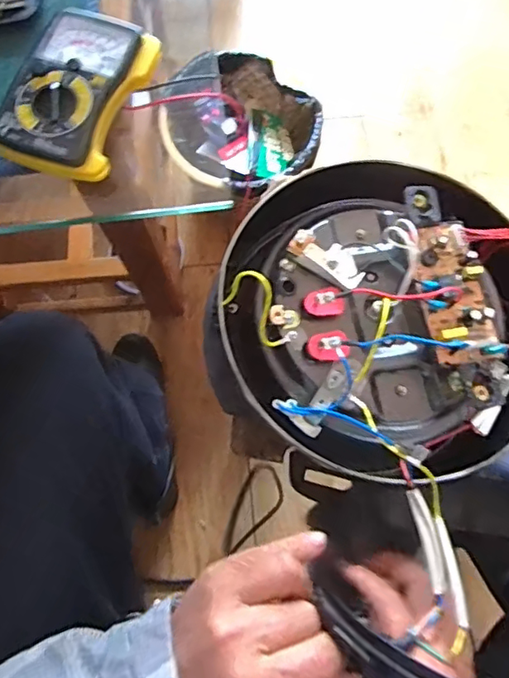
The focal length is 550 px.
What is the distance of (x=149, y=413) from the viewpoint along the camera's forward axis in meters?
0.803

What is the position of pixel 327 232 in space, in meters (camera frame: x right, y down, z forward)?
(0.065, -0.101, 0.499)

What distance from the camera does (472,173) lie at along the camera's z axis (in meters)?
1.090

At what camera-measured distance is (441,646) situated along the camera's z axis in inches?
16.91

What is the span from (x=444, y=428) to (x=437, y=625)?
13.4 cm

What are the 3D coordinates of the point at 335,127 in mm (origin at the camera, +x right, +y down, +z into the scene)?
(169, -449, 1102)

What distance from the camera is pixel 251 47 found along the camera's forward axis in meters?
1.166

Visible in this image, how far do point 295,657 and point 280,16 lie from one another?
126.7 cm

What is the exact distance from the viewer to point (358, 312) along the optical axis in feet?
1.640

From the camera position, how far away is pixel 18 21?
361mm

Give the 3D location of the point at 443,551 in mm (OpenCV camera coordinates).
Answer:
(128, 139, 444)

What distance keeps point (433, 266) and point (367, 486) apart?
0.211 meters

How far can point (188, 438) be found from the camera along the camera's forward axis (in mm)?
988

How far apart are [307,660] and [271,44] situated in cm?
118.6

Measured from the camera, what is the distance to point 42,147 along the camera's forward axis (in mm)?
310

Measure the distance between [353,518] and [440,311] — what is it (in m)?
0.204

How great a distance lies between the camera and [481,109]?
1090 millimetres
